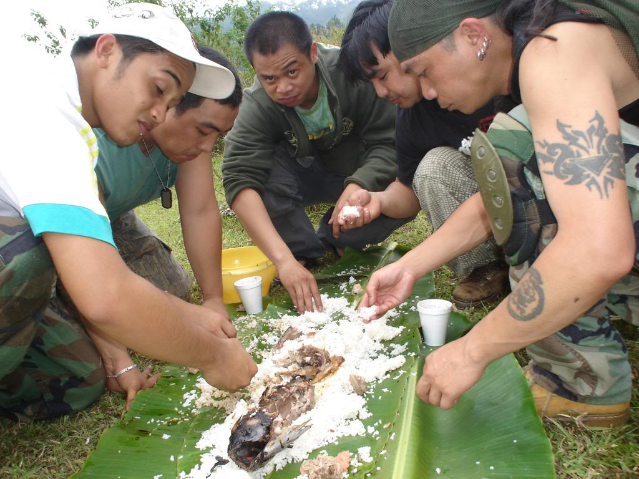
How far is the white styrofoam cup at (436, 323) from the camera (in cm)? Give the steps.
Endpoints: (434, 298), (434, 347)
Real size ≈ 20.8 cm
Size in the image = 347 - 298 = 49 px
Focal length ≈ 470 px
Depth = focal length × real size / size in the image = 470 × 20.8 / 49 = 199.5 cm
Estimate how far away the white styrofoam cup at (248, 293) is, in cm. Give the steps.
Endpoints: (251, 276), (251, 315)
Real size ≈ 22.4 cm
Size in the image = 315 - 276 = 39 px
Depth = focal length × real size / size in the image = 470 × 22.4 / 39 = 269.9 cm
